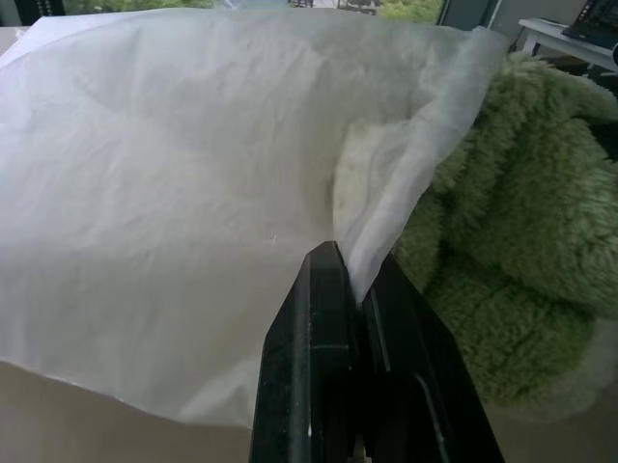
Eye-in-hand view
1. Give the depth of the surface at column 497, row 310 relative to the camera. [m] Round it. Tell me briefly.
Its depth is about 0.09 m.
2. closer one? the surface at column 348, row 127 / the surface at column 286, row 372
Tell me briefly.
That's the surface at column 286, row 372.
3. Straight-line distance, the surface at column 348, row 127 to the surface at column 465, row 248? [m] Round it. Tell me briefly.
0.05 m
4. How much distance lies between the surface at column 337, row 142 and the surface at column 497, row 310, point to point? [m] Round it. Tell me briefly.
It's about 0.06 m.
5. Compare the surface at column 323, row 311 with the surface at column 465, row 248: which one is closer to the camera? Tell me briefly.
The surface at column 323, row 311, it seems.
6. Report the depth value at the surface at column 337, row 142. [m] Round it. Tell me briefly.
Somewhere near 0.11 m.
